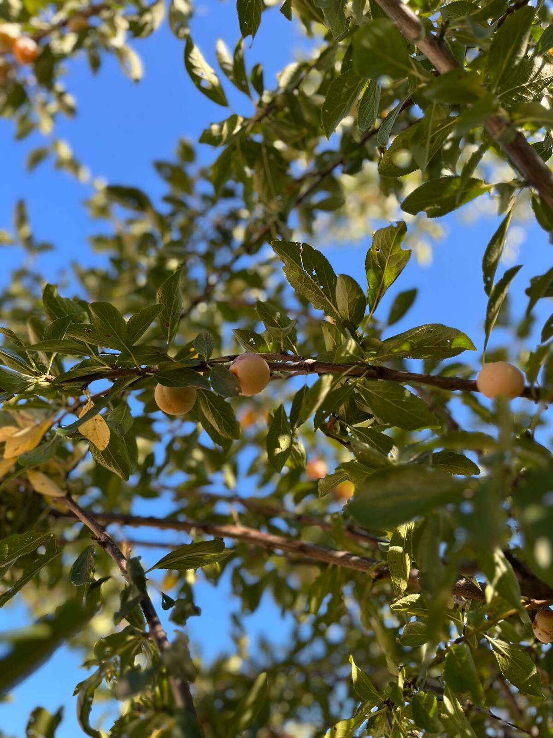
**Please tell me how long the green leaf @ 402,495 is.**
4.7 cm

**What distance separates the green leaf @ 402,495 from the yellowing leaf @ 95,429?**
19.6 cm

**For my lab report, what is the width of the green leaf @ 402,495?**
2.1 cm

